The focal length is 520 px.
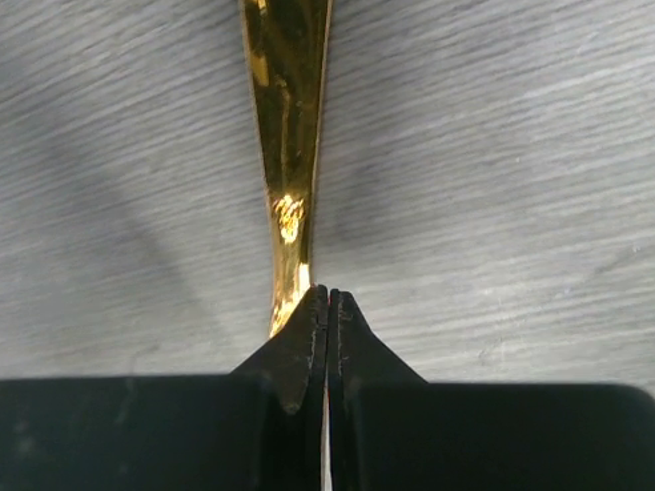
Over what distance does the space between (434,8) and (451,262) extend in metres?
0.071

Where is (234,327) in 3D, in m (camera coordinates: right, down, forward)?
(-0.033, 0.029, 0.186)

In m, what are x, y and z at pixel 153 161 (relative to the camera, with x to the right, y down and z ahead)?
(-0.048, -0.023, 0.144)

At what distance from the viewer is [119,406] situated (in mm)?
34

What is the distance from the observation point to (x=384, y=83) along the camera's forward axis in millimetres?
119

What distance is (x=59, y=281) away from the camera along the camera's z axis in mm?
185

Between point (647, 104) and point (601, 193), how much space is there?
0.024 m

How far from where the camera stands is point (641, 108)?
11.3cm

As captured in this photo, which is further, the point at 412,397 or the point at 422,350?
the point at 422,350

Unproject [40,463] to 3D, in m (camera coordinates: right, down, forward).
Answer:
(-0.017, 0.013, 0.032)

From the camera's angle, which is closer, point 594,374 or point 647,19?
point 647,19

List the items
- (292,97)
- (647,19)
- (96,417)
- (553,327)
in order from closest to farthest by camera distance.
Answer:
(96,417) → (647,19) → (292,97) → (553,327)

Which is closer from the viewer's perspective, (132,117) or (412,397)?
(412,397)

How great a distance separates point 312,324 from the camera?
0.365 ft

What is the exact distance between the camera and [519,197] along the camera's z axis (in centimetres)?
13.3

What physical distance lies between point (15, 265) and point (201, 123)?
9.9 centimetres

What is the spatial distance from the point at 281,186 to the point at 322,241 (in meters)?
0.022

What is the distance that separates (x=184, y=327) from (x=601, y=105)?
0.150 metres

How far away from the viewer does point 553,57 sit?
109 millimetres

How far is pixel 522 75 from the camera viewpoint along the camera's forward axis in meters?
0.113

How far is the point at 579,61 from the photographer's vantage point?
109mm

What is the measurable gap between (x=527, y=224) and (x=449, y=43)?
54mm

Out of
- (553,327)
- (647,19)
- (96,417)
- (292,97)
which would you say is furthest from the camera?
(553,327)
